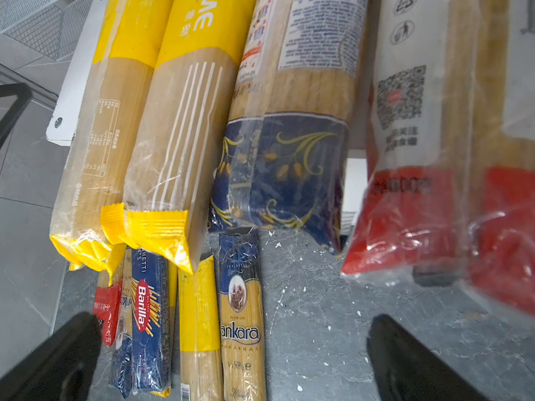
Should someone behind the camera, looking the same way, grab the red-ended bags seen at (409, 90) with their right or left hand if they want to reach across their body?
left

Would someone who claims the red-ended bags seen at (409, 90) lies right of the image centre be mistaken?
no

